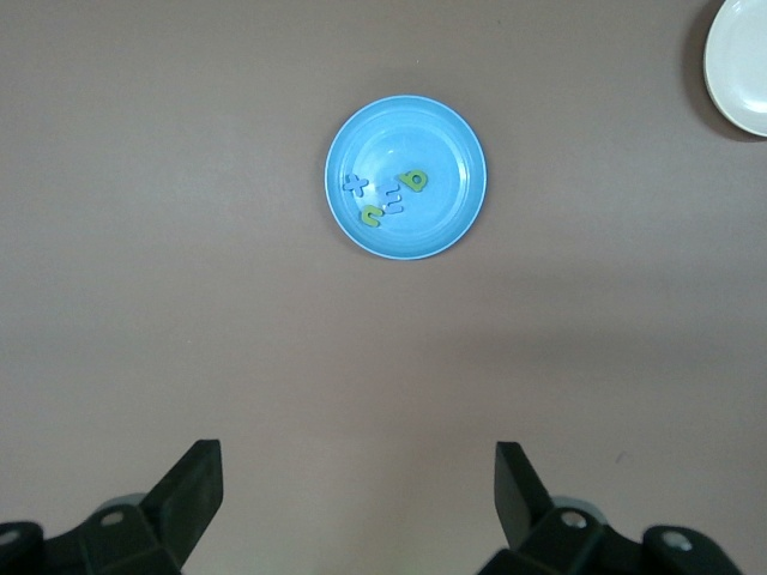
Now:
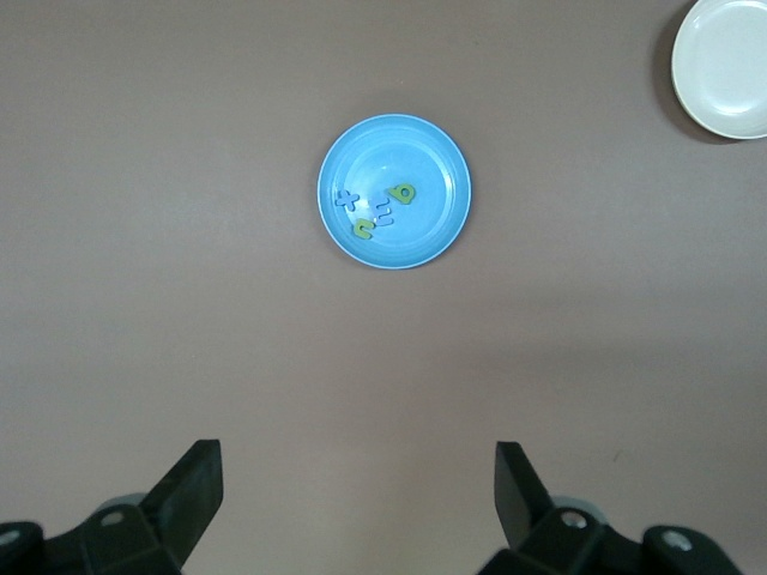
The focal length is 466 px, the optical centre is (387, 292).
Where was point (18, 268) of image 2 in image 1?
[5, 244]
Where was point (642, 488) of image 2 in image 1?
[644, 490]
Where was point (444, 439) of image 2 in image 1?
[445, 435]
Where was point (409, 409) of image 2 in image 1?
[411, 403]
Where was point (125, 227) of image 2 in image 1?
[119, 204]
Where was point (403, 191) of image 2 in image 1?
[414, 177]
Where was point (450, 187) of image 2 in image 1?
[463, 175]
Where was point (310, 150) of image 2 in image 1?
[319, 130]
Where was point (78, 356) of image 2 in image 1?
[68, 337]
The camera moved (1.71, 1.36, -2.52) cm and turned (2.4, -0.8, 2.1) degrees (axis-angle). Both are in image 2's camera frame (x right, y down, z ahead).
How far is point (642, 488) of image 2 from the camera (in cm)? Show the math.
Match in image 1: (644, 490)
Lens distortion: small
Corrected for the turn = (644, 490) rotated by (-2.4, 0.8, -2.1) degrees = (665, 505)
Parallax in x = 665 − 642 = 23 px
Pixels from centre = 665 − 387 = 278 px
Depth = (focal length × move right − pixels from centre × move ahead) / parallax = (466 × 1.71 − 278 × (-2.52)) / 23 = (796.86 − (-700.56)) / 23 = 1497.42 / 23 = 65.1 cm
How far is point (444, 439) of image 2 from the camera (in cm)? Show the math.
Match in image 1: (445, 435)
Lens distortion: small
Corrected for the turn = (445, 435) rotated by (-2.4, 0.8, -2.1) degrees = (458, 455)
Parallax in y = 455 − 439 = 16 px
Pixels from centre = 455 − 292 = 163 px
Depth = (focal length × move down − pixels from centre × move ahead) / parallax = (466 × 1.36 − 163 × (-2.52)) / 16 = (633.76 − (-410.76)) / 16 = 1044.52 / 16 = 65.3 cm
